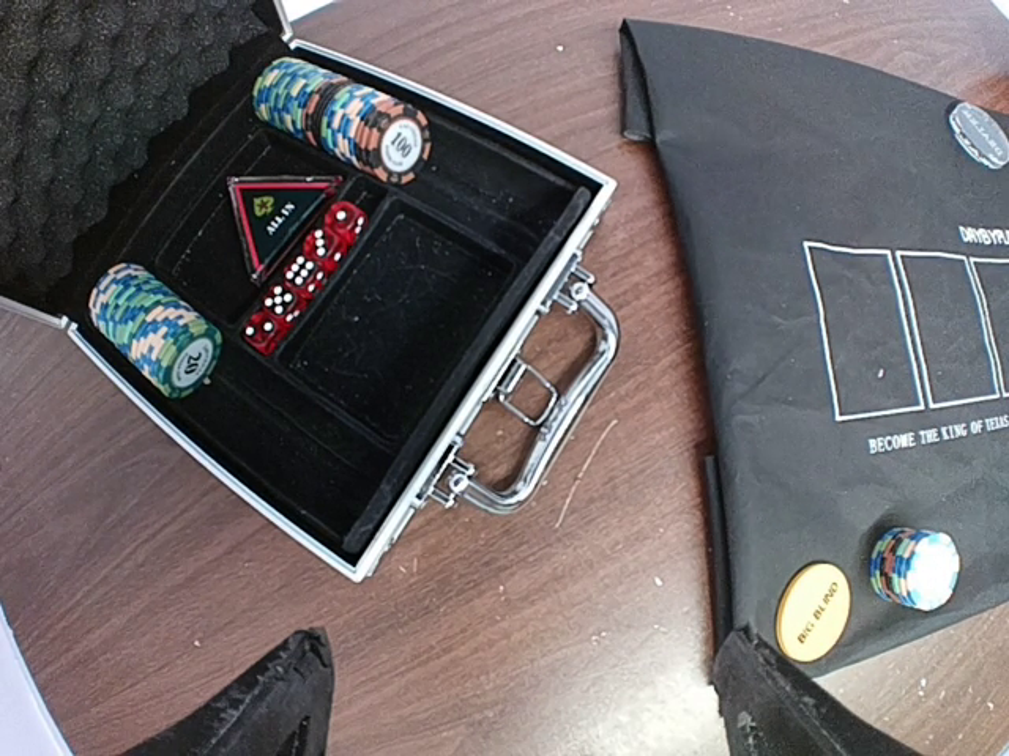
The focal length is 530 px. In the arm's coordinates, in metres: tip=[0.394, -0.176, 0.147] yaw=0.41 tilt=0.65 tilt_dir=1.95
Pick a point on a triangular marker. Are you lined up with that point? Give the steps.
Triangular marker: pixel (275, 208)
Spot straight below the gripper: (520, 575)
Offset right in the image ≈ -0.125 m
Offset up in the image ≈ 0.174 m
Image right, in the arm's axes = (cos(yaw), sin(yaw)) = (cos(0.41), sin(0.41)) = (0.917, 0.399)
Image up, in the arm's axes = (-sin(yaw), cos(yaw)) = (-0.399, 0.917)
Move = offset right · image right + offset up · image up = -0.125 · (0.917, 0.399) + 0.174 · (-0.399, 0.917) = (-0.184, 0.110) m
Target = tip + move = (0.394, -0.176) + (-0.184, 0.110) = (0.210, -0.066) m
Length of the move = √((-0.184)² + 0.110²) = 0.214 m
Lined up (within 0.02 m)? 0.214 ≥ 0.02, so no
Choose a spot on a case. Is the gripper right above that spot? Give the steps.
Case: pixel (338, 433)
Spot straight below the gripper: (520, 575)
Offset right in the image ≈ -0.080 m
Offset up in the image ≈ 0.061 m
Image right, in the arm's axes = (cos(yaw), sin(yaw)) = (cos(0.41), sin(0.41)) = (0.917, 0.399)
Image up, in the arm's axes = (-sin(yaw), cos(yaw)) = (-0.399, 0.917)
Move = offset right · image right + offset up · image up = -0.080 · (0.917, 0.399) + 0.061 · (-0.399, 0.917) = (-0.098, 0.024) m
Target = tip + move = (0.394, -0.176) + (-0.098, 0.024) = (0.296, -0.152) m
Length of the move = √((-0.098)² + 0.024²) = 0.101 m
Lined up (within 0.02 m)? 0.101 ≥ 0.02, so no
